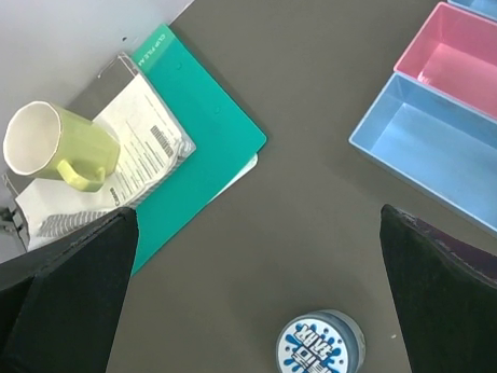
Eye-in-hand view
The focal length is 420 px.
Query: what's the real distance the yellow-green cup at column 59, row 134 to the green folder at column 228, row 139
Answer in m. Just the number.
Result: 0.182
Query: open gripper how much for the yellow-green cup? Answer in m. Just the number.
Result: 0.075
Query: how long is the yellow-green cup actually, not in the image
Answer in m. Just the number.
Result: 0.126
